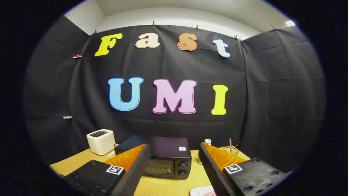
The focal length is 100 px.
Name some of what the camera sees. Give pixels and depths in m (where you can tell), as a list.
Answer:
- stick (230, 148): 0.509 m
- black toaster oven (169, 160): 0.322 m
- white slot toaster (100, 141): 0.462 m
- white plate (199, 195)
- small white-capped bottle (207, 142)
- wooden table (163, 194)

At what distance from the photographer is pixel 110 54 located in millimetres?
814

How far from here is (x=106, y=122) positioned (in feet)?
2.496

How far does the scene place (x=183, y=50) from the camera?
892mm

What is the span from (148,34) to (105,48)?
49.9 centimetres

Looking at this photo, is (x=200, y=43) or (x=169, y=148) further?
(x=200, y=43)

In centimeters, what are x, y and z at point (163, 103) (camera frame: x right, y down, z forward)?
(-8.2, 4.7, 83.1)

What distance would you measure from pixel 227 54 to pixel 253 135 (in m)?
1.012

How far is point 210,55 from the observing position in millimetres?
917

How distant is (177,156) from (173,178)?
15.7 cm

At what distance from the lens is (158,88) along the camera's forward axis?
2.743ft

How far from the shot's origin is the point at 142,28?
87.8 centimetres

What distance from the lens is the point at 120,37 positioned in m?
0.844

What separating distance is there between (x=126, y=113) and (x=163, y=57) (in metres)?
0.631

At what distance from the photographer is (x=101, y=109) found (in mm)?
764

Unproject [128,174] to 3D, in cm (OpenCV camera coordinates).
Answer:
(-4.1, 7.6, 6.1)

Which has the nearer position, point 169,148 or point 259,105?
point 169,148

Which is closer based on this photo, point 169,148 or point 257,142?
point 169,148
